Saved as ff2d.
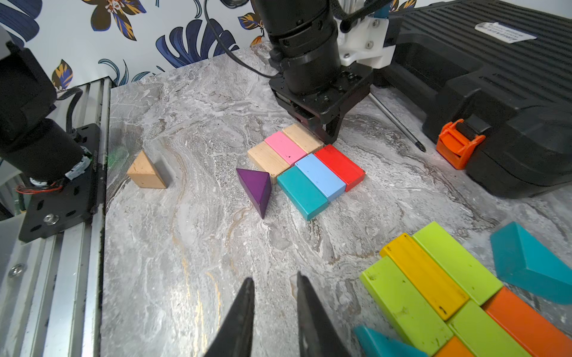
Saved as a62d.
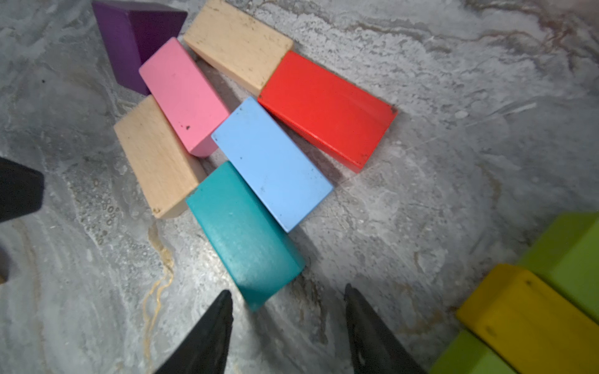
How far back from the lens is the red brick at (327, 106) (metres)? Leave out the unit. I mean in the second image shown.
0.097
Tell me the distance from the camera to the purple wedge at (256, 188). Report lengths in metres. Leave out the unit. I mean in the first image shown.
0.216
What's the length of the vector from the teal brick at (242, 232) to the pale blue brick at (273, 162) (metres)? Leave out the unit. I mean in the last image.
0.033
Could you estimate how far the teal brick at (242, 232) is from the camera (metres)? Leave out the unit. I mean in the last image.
0.094
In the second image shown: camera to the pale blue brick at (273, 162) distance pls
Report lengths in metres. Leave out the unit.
0.098
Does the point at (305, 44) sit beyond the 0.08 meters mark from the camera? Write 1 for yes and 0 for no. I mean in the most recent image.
1
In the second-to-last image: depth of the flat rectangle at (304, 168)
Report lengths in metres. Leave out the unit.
0.247
